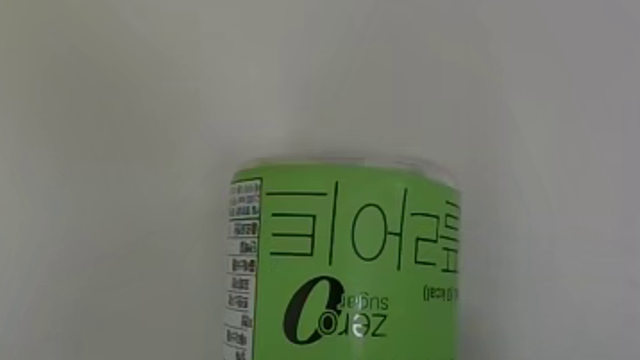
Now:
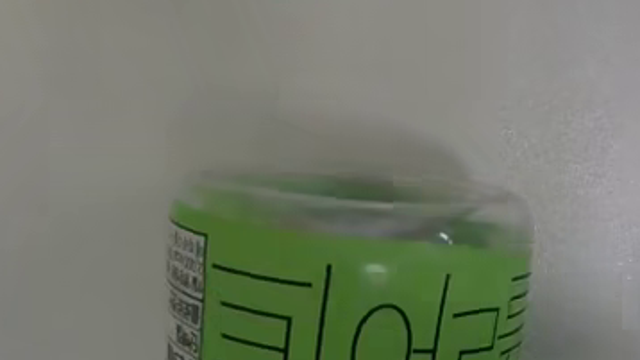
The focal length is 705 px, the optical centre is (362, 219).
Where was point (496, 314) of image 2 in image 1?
[437, 220]
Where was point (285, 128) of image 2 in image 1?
[294, 157]
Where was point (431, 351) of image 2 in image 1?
[399, 234]
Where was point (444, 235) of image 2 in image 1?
[401, 167]
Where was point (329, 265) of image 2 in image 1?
[337, 181]
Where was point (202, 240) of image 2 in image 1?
[259, 182]
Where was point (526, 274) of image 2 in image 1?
[456, 205]
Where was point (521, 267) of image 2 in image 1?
[451, 197]
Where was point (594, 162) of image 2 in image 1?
[502, 165]
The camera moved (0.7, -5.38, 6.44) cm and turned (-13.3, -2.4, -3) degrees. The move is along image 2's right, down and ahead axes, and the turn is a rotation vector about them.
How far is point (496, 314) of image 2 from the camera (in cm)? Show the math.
Match in image 1: (437, 220)
Lens distortion: small
Corrected for the turn = (437, 220) rotated by (13.3, 2.4, 3) degrees = (474, 58)
Parallax in y = 58 - 314 = -256 px
Pixels from centre = 58 - 219 = -161 px
Depth = (focal length * move down - pixels from centre * move ahead) / parallax = (705 * (-5.38) - (-161) * 6.44) / (-256) = (-3792.9 - (-1036.84)) / (-256) = -2756.06 / (-256) = 10.8 cm
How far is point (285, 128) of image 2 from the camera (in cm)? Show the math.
Match in image 1: (294, 157)
Lens distortion: small
Corrected for the turn = (294, 157) rotated by (13.3, 2.4, 3) degrees = (329, -17)
Parallax in y = -17 - 128 = -145 px
Pixels from centre = -17 - 219 = -236 px
Depth = (focal length * move down - pixels from centre * move ahead) / parallax = (705 * (-5.38) - (-236) * 6.44) / (-145) = (-3792.9 - (-1519.84)) / (-145) = -2273.06 / (-145) = 15.7 cm
